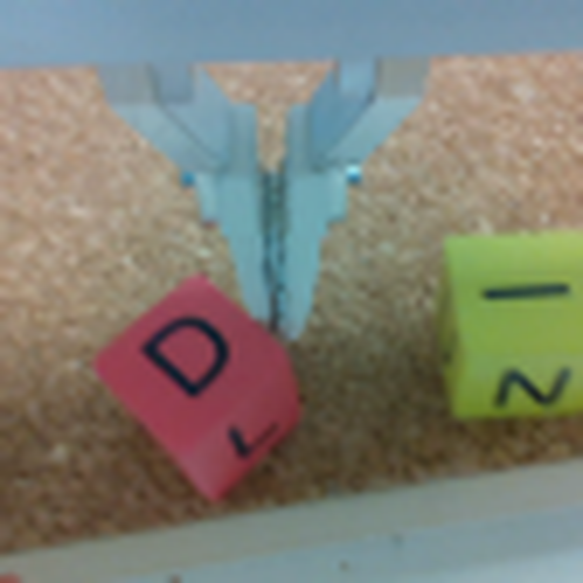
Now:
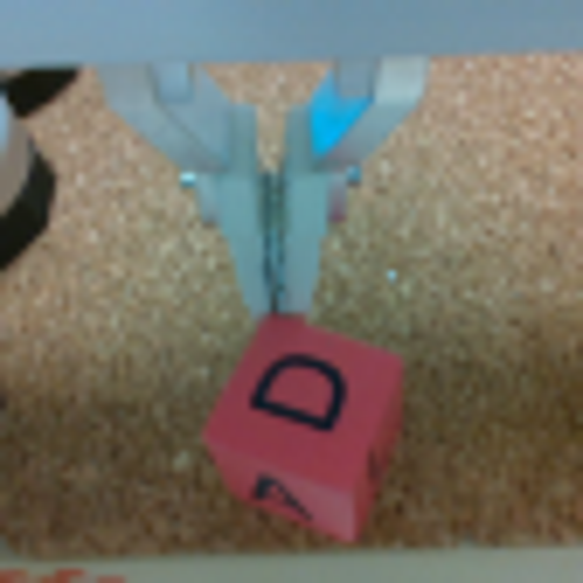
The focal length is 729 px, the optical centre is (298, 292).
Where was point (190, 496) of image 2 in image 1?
[69, 484]
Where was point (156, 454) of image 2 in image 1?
[32, 449]
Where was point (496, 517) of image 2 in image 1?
[355, 466]
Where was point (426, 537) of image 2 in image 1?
[293, 493]
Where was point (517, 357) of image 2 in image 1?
[369, 321]
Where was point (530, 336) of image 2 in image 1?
[380, 301]
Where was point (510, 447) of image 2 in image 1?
[365, 403]
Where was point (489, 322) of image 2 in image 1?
[343, 292]
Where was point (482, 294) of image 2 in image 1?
[336, 267]
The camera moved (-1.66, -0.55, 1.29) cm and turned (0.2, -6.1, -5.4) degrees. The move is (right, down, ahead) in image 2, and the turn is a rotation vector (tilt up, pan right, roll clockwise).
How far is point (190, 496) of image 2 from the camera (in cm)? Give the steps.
In image 1: (69, 484)
Lens distortion: small
With the camera's turn undone = (69, 484) rotated by (-0.2, 6.1, 5.4) degrees = (135, 463)
Shift in x = 135 - 190 = -55 px
Pixels from centre = 135 - 298 = -163 px
Depth = (focal length × move right - pixels from centre × move ahead) / shift = (729 × (-1.66) - (-163) × 1.29) / (-55) = (-1210.14 - (-210.27)) / (-55) = -999.87 / (-55) = 18.2 cm
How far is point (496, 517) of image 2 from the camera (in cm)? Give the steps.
In image 1: (355, 466)
Lens distortion: small
With the camera's turn undone = (355, 466) rotated by (-0.2, 6.1, 5.4) degrees = (417, 479)
Shift in x = 417 - 496 = -79 px
Pixels from centre = 417 - 298 = 119 px
Depth = (focal length × move right - pixels from centre × move ahead) / shift = (729 × (-1.66) - 119 × 1.29) / (-79) = (-1210.14 - 153.51) / (-79) = -1363.65 / (-79) = 17.3 cm
